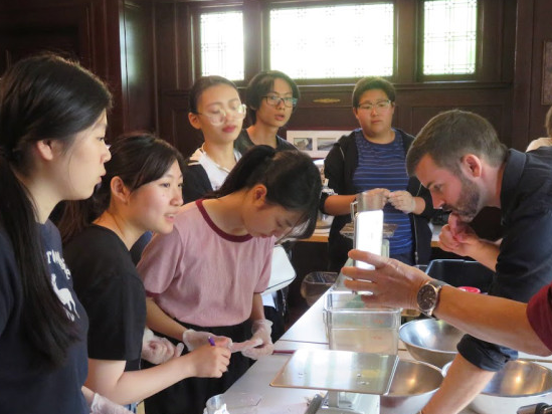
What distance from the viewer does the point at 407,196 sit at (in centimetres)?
323

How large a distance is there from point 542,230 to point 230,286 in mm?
858

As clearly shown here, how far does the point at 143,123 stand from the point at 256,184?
353 centimetres

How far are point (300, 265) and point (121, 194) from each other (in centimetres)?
341

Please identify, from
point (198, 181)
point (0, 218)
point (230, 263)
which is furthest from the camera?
point (198, 181)

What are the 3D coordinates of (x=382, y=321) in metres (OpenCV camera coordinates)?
(0.28, 0.30, 1.73)

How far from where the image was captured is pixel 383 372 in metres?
1.12

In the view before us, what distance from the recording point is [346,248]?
3463 mm

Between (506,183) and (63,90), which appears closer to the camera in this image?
(63,90)

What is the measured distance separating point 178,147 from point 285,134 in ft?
2.86

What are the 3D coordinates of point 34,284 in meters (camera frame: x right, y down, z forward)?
(-0.33, 0.11, 0.91)

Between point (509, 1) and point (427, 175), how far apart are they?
3.26 metres

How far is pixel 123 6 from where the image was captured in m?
4.96

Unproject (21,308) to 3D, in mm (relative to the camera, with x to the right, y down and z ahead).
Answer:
(-347, 139, 895)

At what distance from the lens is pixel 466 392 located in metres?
1.39

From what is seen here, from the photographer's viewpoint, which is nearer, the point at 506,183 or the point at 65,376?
the point at 65,376

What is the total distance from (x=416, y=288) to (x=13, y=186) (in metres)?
0.73

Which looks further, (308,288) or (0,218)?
(308,288)

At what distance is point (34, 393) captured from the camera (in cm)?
95

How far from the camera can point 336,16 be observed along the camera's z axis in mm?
4919

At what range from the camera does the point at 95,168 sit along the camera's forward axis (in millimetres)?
1041

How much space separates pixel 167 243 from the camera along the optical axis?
1.80 metres

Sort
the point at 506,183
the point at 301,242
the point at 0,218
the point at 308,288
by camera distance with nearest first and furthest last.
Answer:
the point at 0,218, the point at 506,183, the point at 308,288, the point at 301,242
